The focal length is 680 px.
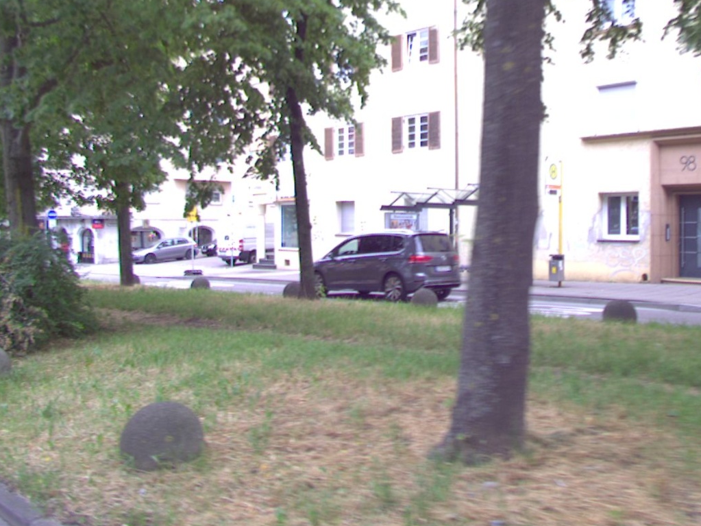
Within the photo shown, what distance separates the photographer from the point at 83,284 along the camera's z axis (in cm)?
1047

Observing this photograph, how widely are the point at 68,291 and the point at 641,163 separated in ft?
48.2

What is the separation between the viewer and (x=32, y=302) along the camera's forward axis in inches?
359

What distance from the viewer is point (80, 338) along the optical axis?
9413 millimetres

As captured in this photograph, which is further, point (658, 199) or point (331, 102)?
point (658, 199)

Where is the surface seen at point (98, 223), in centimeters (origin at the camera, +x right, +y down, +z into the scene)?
(-1586, -252, 4632)

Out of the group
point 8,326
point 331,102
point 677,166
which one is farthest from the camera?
point 677,166

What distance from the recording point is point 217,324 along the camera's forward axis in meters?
10.5

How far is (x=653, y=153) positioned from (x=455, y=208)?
20.2 feet

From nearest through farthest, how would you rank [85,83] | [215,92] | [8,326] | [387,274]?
[8,326], [85,83], [215,92], [387,274]

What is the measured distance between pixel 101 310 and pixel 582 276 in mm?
13301

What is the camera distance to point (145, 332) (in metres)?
9.47

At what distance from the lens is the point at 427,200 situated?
20.0 m

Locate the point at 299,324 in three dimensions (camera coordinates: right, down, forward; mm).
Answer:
(-651, 796, 9523)

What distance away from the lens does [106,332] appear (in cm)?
988

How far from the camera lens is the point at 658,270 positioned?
17798 mm

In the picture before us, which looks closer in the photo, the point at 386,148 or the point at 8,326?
the point at 8,326

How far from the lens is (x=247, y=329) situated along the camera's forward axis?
9440 millimetres

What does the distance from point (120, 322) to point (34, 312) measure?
6.00 feet

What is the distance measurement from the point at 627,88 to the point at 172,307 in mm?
13319

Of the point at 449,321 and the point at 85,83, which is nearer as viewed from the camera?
the point at 449,321

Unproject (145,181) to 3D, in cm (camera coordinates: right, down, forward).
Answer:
(-454, -181, 1618)

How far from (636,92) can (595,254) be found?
4.64 m
